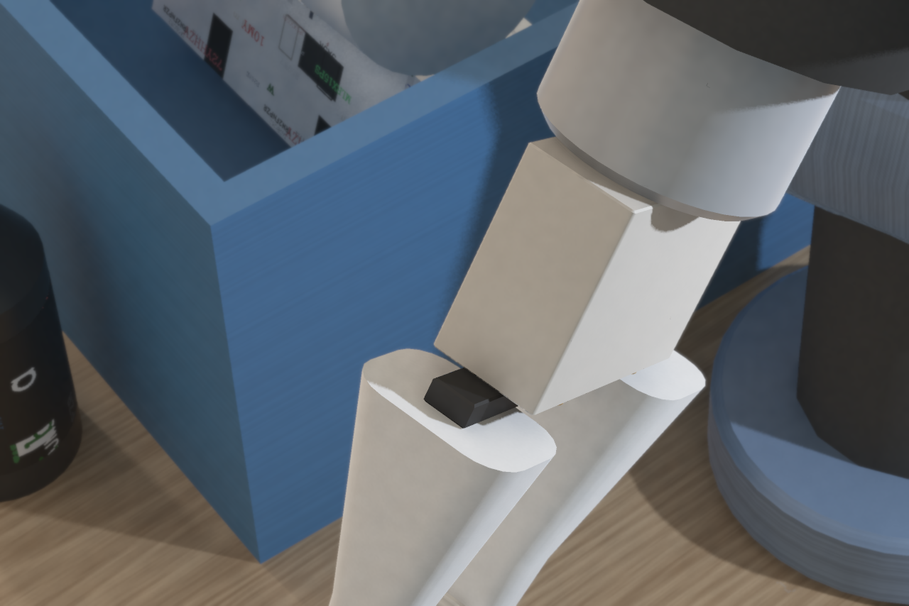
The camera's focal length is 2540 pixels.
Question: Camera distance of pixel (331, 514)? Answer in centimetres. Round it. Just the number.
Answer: 90

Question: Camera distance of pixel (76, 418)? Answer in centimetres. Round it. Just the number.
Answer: 92

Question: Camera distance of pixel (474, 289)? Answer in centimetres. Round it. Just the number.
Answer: 52

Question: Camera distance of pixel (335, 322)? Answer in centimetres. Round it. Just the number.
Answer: 83

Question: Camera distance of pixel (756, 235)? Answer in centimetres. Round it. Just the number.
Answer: 96

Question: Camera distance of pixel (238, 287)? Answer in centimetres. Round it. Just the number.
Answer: 79

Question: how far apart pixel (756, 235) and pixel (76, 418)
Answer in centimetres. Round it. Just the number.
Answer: 26

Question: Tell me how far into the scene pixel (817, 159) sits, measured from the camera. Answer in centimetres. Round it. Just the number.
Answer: 76

